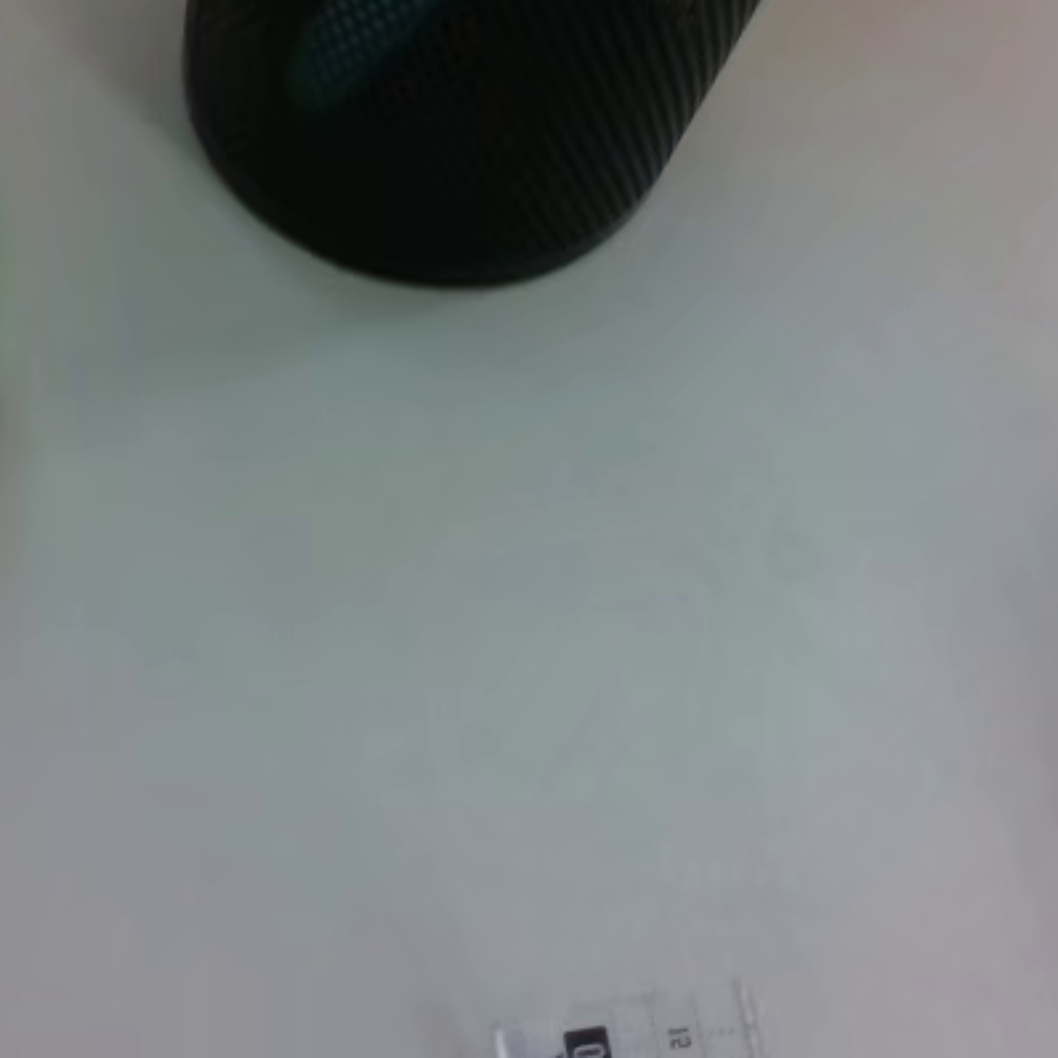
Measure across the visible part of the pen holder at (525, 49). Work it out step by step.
Real size ~ 8.1 cm
Opposite edges: (184, 34), (740, 34)
Size in the image = 740 - 184 = 556 px
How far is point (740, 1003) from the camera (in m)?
0.209
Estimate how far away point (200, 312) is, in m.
0.242
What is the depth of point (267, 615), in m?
0.223
